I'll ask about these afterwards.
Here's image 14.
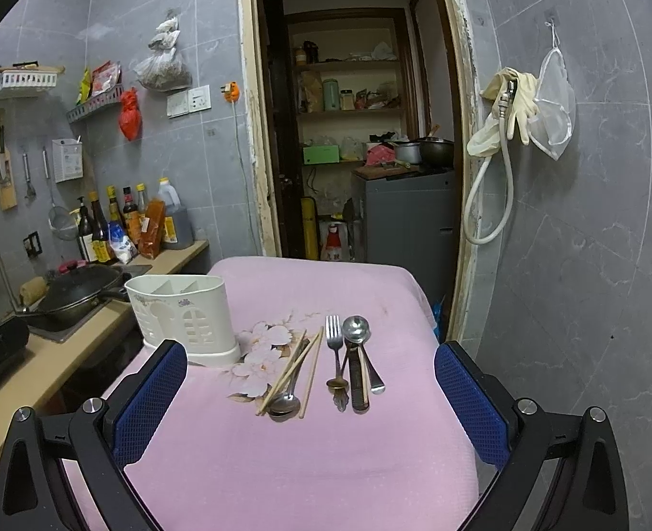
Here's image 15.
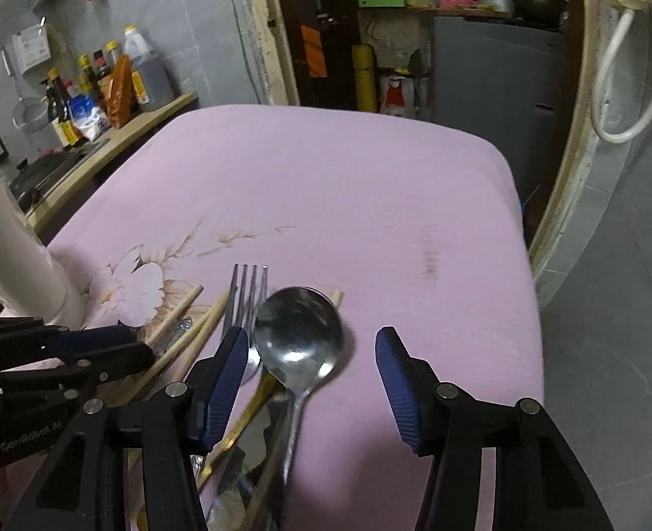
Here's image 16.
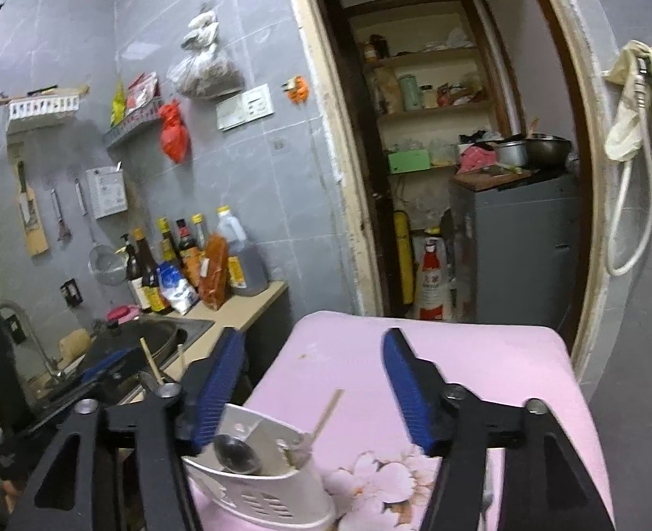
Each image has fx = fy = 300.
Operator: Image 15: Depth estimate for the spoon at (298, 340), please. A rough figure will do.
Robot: about 0.12 m
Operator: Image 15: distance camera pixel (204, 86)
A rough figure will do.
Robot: about 0.60 m
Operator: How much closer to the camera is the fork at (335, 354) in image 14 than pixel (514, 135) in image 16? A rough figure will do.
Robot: 0.98 m
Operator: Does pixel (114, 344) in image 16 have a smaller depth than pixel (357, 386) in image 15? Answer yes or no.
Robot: no
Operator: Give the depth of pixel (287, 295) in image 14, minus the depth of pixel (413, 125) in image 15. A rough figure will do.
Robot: 0.31 m
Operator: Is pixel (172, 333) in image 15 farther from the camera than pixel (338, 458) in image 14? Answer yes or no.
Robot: no
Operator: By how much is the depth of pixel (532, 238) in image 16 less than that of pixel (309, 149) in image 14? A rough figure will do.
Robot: 1.04 m
